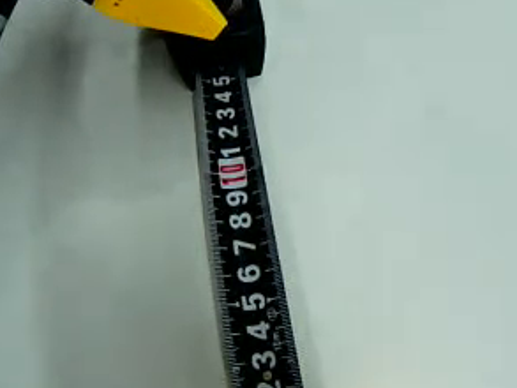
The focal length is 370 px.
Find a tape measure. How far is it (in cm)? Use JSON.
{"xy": [256, 335], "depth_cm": 11.9}
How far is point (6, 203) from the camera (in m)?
0.16
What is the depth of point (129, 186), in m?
0.15
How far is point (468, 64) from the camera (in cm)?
16.5
